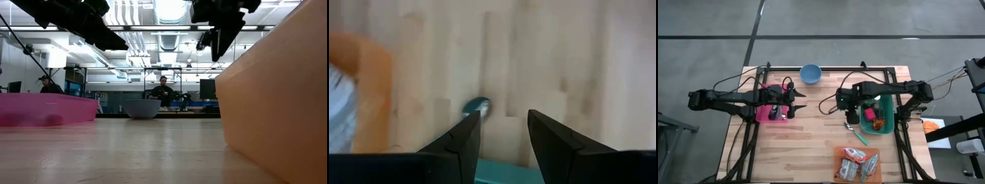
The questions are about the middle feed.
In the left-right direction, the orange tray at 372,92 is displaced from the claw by 17.4 centimetres left.
